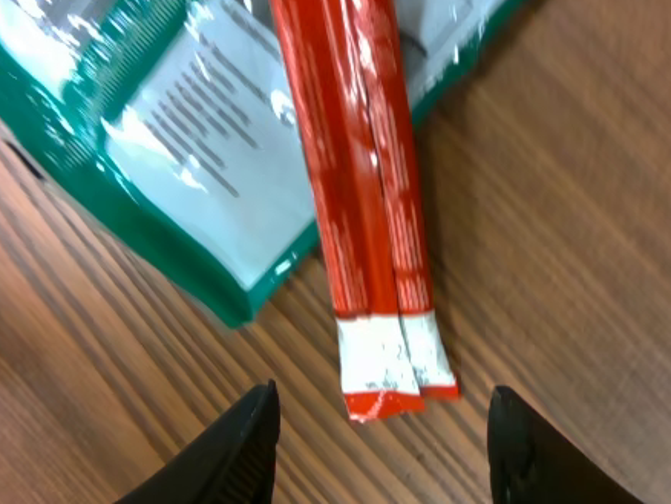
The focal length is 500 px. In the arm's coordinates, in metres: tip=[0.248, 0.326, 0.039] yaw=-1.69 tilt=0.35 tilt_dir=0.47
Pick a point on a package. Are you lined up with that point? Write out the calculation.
Package: pixel (109, 45)
Spot straight below the gripper: (410, 342)
Error right in the picture ≈ -0.087 m
Error up in the picture ≈ 0.079 m
Picture right, in the arm's axes = (cos(yaw), sin(yaw)) = (cos(-1.69), sin(-1.69)) = (-0.119, -0.993)
Picture up, in the arm's axes = (-sin(yaw), cos(yaw)) = (0.993, -0.119)
Move = error right · picture right + error up · picture up = -0.087 · (-0.119, -0.993) + 0.079 · (0.993, -0.119) = (0.089, 0.077) m
New position = tip + move = (0.248, 0.326) + (0.089, 0.077) = (0.337, 0.403) m
Length of the move = √(0.089² + 0.077²) = 0.118 m
Lined up (within 0.02 m)? 0.118 ≥ 0.02, so no
